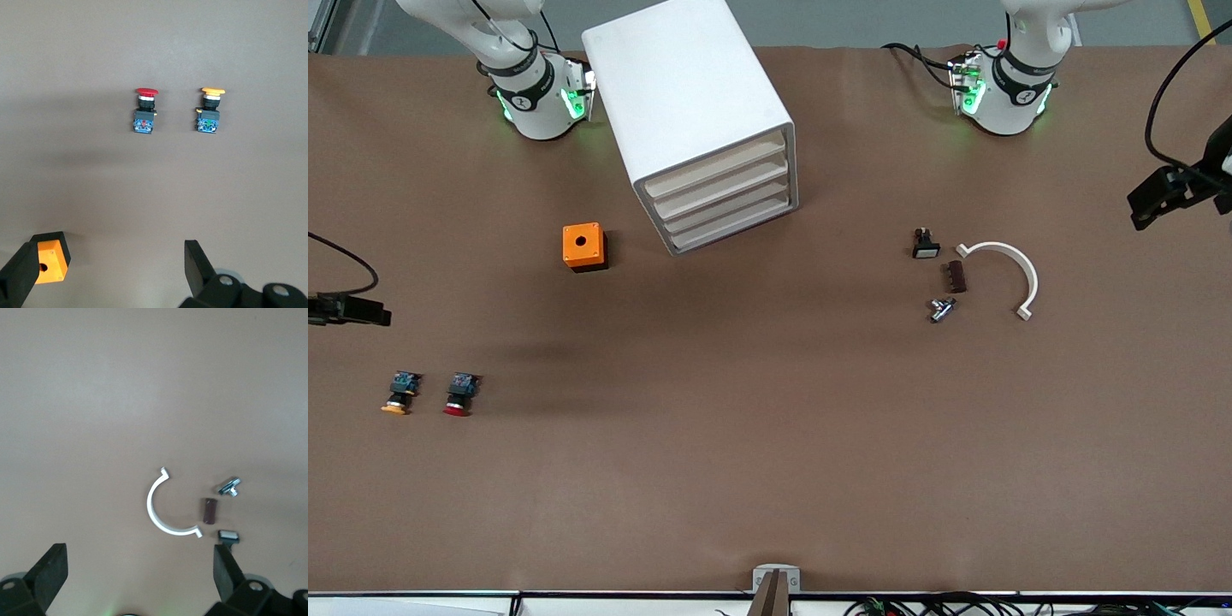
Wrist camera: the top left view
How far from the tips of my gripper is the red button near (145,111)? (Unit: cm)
approx. 31.0 cm
